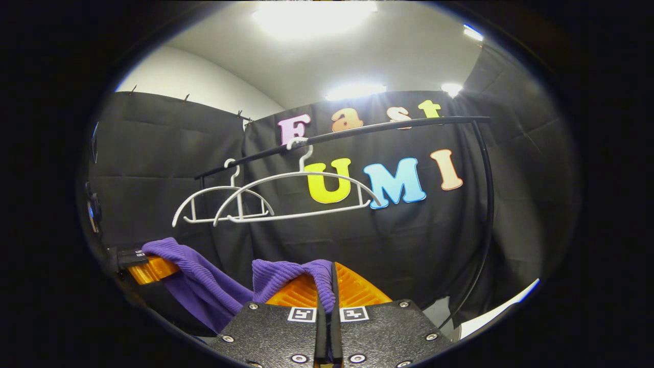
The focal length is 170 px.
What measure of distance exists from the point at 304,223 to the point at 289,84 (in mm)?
2515

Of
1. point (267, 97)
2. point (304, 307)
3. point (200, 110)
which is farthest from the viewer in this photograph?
point (267, 97)

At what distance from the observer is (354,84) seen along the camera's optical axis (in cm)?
235.5

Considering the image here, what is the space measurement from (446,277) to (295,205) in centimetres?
128.8

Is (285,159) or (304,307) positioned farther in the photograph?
(285,159)

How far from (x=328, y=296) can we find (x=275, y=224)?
3.613ft

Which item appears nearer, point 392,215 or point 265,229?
point 392,215

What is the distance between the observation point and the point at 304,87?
7.681 ft

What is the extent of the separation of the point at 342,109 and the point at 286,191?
2.777ft

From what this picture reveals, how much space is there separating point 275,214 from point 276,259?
1.242ft

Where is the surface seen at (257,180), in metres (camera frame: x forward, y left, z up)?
(1.173, 0.543, 0.065)

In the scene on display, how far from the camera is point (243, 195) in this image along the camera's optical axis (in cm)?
118.4

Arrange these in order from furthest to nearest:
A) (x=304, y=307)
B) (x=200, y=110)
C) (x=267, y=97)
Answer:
1. (x=267, y=97)
2. (x=200, y=110)
3. (x=304, y=307)

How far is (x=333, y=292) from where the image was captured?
9.3 cm

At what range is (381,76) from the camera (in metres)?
2.09

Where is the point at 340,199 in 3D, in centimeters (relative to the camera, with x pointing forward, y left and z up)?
(106.0, -7.8, -8.8)

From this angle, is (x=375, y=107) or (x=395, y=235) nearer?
(x=395, y=235)

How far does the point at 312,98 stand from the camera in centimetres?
277.7

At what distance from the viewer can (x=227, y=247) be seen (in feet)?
3.04

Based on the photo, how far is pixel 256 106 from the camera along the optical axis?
1952mm

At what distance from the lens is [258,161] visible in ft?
3.96

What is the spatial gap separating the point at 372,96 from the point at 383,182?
0.83m

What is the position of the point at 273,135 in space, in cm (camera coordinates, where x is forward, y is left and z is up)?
(125.1, 45.8, 49.1)
